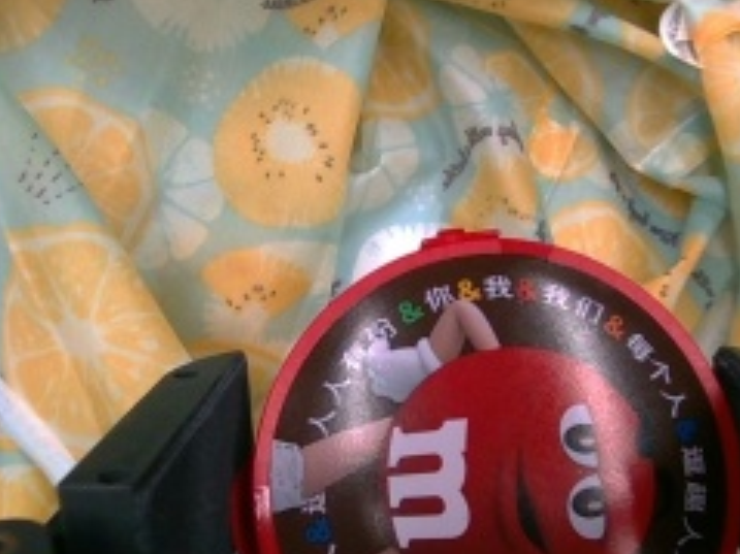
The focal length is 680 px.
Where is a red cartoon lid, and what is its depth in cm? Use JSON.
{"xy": [500, 475], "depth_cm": 8.5}
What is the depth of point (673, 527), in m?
0.086
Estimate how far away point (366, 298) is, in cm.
8.5
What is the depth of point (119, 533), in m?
0.064
